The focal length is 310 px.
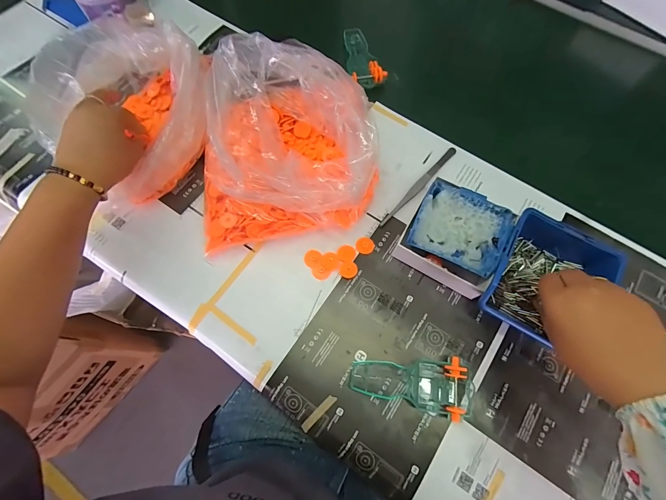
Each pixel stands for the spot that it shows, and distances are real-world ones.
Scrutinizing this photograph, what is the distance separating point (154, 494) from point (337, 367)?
0.611 feet

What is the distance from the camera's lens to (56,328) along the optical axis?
0.30m

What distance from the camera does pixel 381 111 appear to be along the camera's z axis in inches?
17.80

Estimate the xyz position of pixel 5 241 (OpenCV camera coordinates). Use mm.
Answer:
(-297, -8, 285)

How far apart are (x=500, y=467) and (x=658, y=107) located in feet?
3.00

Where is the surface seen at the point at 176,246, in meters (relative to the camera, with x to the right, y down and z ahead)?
(-0.201, -0.004, 0.405)

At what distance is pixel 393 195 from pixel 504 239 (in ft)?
0.48

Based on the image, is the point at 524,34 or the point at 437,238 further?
the point at 524,34

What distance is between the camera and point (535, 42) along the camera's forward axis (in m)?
0.66

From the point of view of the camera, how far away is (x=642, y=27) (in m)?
0.55

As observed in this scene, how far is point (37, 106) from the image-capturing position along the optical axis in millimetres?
349

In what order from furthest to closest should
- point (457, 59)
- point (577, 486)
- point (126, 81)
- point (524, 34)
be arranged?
point (457, 59)
point (524, 34)
point (126, 81)
point (577, 486)

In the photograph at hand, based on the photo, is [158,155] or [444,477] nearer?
[444,477]

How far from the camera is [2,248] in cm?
28.3

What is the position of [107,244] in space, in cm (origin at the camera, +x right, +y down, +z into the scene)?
(-27.5, -0.6, 38.3)

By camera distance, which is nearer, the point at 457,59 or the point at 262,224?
the point at 262,224

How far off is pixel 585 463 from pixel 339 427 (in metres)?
0.25

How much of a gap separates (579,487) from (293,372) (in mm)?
307

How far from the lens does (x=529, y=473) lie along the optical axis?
12.30 inches

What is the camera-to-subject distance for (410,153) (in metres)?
0.43

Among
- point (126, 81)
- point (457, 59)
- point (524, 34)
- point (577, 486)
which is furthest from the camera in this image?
point (457, 59)

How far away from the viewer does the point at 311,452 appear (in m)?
0.42

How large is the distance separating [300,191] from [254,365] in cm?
19.5
